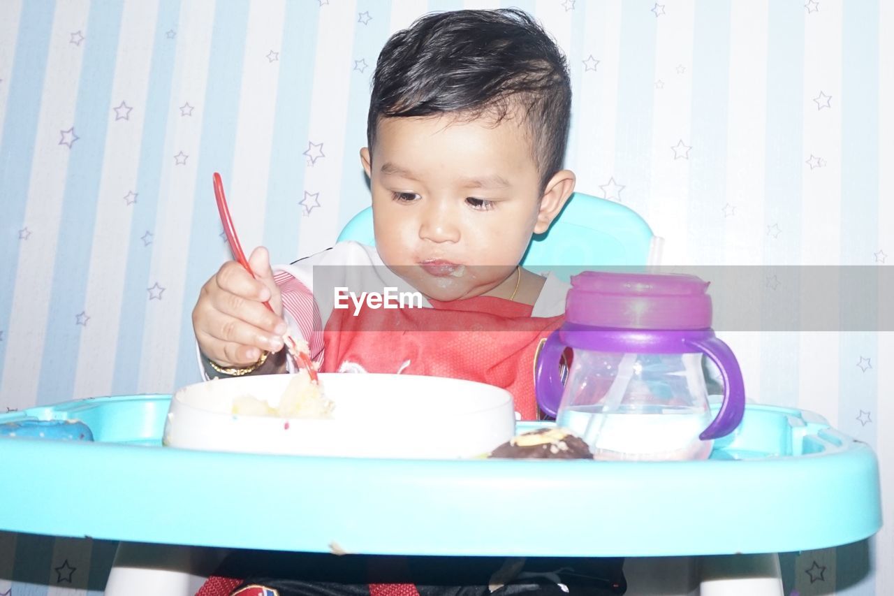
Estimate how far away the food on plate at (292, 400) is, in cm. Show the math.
Opposite edges: (231, 405), (333, 405)
True span: about 7.7 cm
Apparent span = 333 - 231 = 102 px
Focal length: about 820 px
Distance = focal length * true span / apparent span = 820 * 7.7 / 102 = 61.9 cm
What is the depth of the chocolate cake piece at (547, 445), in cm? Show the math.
Opposite edges: (489, 455), (592, 455)
True span: about 6.5 cm
Apparent span = 592 - 489 = 103 px
Distance = focal length * true span / apparent span = 820 * 6.5 / 103 = 51.7 cm
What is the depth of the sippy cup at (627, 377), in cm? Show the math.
Opposite edges: (535, 366), (740, 366)
True span: about 14.4 cm
Apparent span = 740 - 535 = 205 px
Distance = focal length * true span / apparent span = 820 * 14.4 / 205 = 57.6 cm
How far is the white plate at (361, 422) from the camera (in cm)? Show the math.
Opposite edges: (169, 411), (516, 419)
True span: about 20.6 cm
Apparent span = sqrt((516 - 169)^2 + (419 - 411)^2) = 347 px
Distance = focal length * true span / apparent span = 820 * 20.6 / 347 = 48.7 cm
